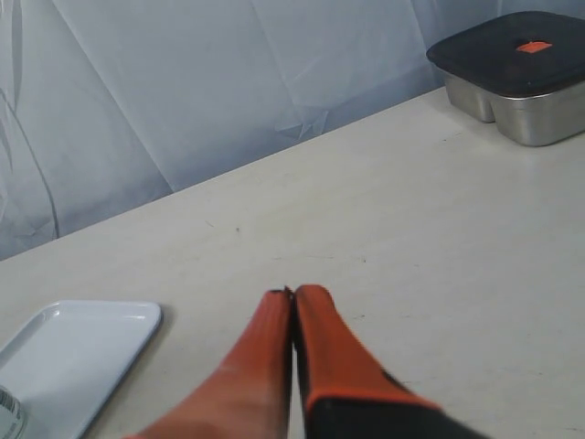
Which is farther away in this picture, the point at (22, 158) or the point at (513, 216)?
Farther: the point at (22, 158)
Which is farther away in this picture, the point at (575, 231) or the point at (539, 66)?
Farther: the point at (539, 66)
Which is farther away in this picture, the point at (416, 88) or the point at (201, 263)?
Farther: the point at (416, 88)
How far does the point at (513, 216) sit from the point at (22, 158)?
Just about 70.0 cm.
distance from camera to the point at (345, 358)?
Looks like 8.1 cm.
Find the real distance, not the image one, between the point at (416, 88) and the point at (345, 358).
roughly 71.5 cm
